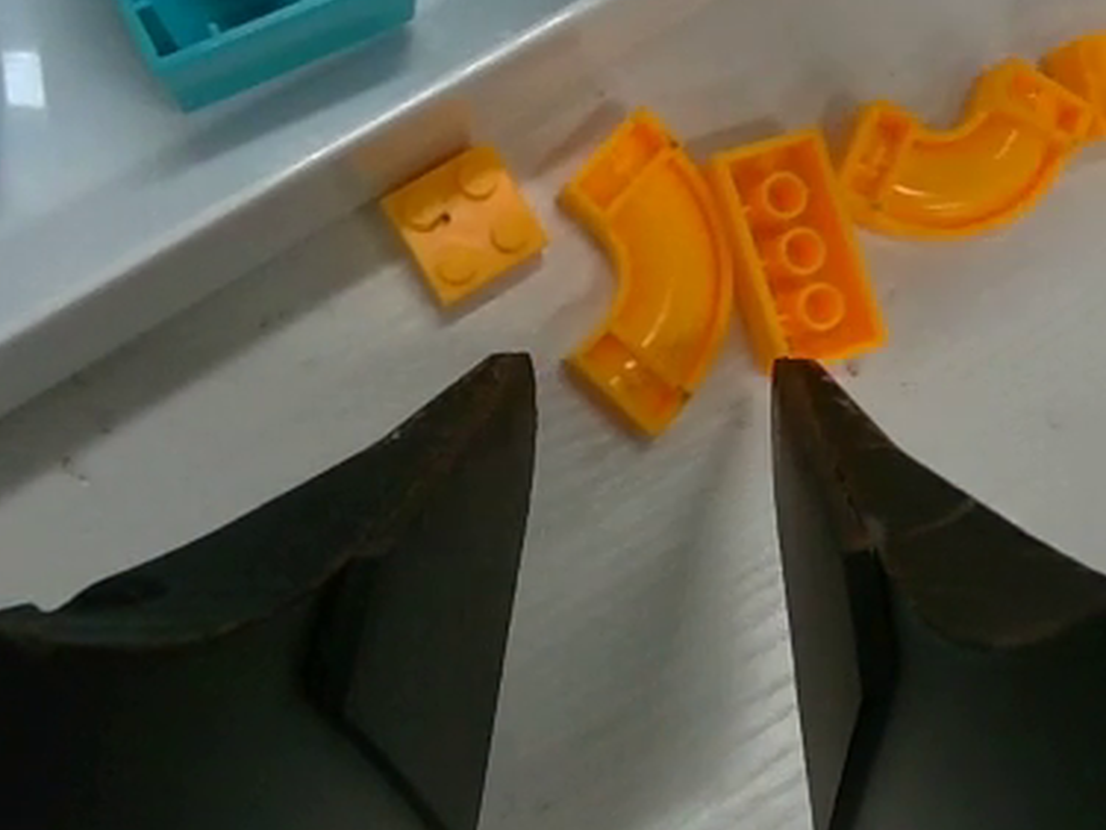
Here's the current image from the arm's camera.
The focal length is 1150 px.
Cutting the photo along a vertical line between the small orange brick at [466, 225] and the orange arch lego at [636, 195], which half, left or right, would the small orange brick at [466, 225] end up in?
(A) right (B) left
(B) left
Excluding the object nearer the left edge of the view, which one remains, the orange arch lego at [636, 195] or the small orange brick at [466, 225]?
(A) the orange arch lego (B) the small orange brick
(A) the orange arch lego
